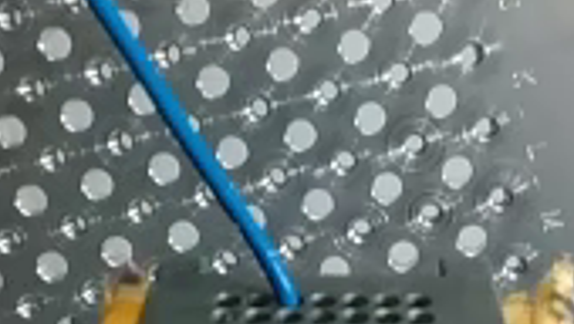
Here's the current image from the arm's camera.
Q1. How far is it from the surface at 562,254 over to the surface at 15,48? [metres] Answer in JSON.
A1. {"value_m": 0.164}

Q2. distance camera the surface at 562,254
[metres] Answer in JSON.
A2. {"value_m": 0.283}

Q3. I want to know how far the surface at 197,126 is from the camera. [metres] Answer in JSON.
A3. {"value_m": 0.288}

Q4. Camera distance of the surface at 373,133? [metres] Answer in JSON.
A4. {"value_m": 0.284}

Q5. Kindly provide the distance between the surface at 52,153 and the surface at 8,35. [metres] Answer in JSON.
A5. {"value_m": 0.035}

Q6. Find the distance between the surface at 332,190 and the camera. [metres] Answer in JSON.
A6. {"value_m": 0.287}

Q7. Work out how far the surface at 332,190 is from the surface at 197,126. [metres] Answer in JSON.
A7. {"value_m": 0.042}

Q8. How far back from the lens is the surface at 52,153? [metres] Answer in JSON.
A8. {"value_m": 0.294}

